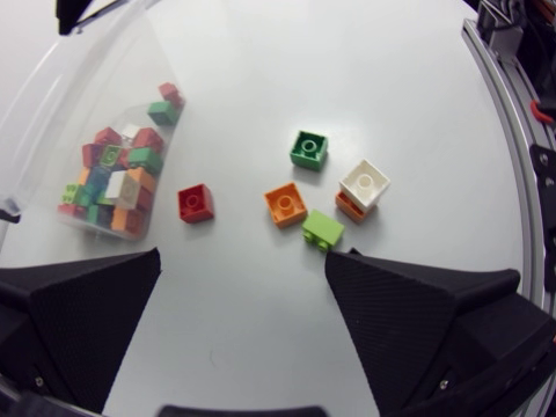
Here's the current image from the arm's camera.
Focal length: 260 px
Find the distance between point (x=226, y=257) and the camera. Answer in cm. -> It's about 25.3 cm away.
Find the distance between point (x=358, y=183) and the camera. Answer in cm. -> It's about 21.2 cm away.
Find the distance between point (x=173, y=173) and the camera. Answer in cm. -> It's about 30.4 cm away.
